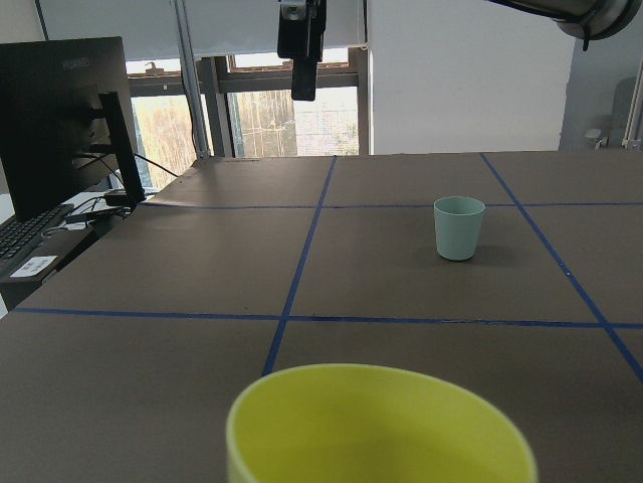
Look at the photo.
1. Would the green cup at [458, 213] make it through a 20cm-wide passage? (yes/no)
yes
2. Depth of the green cup at [458, 213] from the viewer in cm?
75.6cm
3. what depth is the yellow cup at [325, 423] at
I need it in cm.
15.1cm
4. What would a ruler say the green cup at [458, 213] is, lengthwise in cm?
10.5cm
